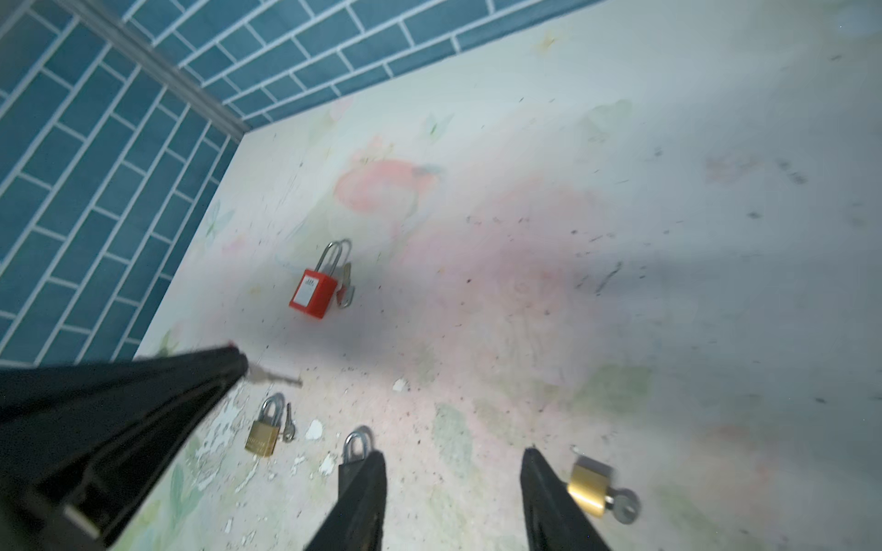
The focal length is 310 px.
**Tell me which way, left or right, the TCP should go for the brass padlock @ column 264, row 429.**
Left.

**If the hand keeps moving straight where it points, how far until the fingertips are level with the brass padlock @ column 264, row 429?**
0.162m.

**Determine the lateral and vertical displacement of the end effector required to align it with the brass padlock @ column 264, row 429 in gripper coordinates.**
Left 0.185m, down 0.175m.

